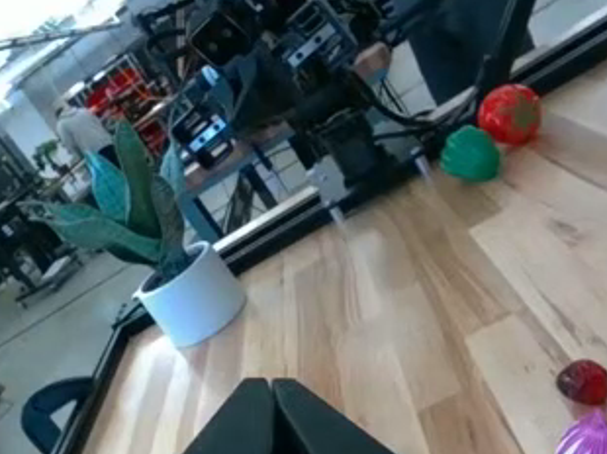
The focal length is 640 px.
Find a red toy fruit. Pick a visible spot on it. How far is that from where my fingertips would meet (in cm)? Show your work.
Where the fingertips would meet: pixel (281, 412), depth ≈ 11.0 cm
Red toy fruit: pixel (512, 116), depth ≈ 58.0 cm
Ahead = object depth - fingertip depth = 58.0 - 11.0 = 47.0 cm
Right of the fingertips ≈ 25.6 cm
Down from the fingertips ≈ -18.9 cm
Total distance = √(ahead² + right² + down²) = √(47.0² + 25.6² + (-18.9)²) = 56.8 cm
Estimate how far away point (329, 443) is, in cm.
7.9
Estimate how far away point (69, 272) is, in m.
5.21
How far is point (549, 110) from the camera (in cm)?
61.9
